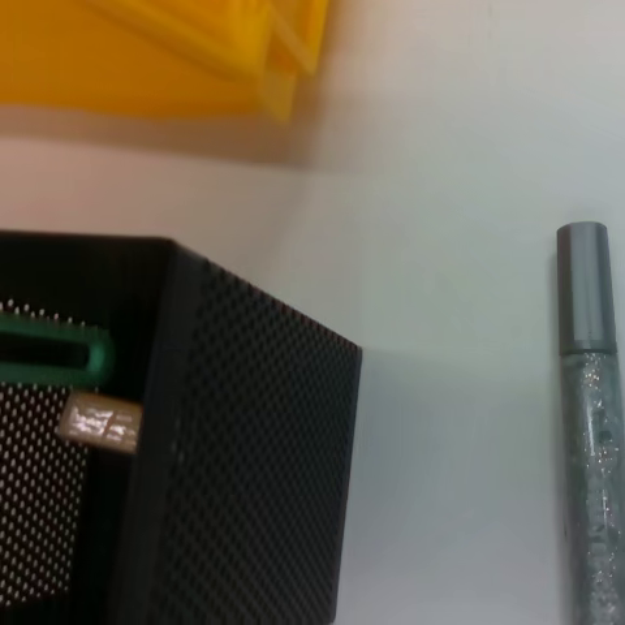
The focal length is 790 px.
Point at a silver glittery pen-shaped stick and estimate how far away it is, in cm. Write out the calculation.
Pixel: (591, 404)
Endpoints: (564, 426), (623, 422)
Size in pixels = √((623 − 564)² + (426 − 422)²) = 59 px
Physical size ≈ 1.3 cm
Depth = focal length × physical size / size in pixels = 790 × 1.3 / 59 = 17.4 cm
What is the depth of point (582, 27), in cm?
21.4
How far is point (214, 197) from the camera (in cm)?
22.6
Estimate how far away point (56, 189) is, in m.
0.236
